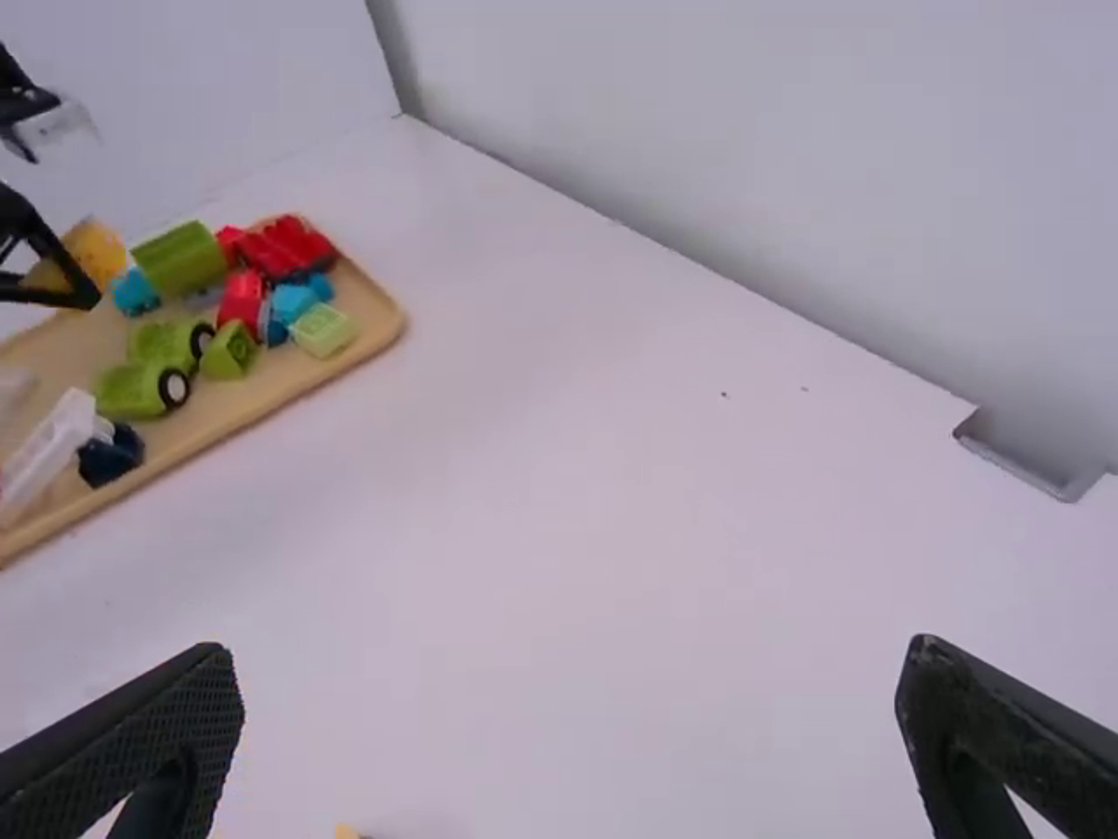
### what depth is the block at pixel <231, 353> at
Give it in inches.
That's 19.6 in.

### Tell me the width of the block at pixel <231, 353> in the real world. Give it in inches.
1.3 in or so.

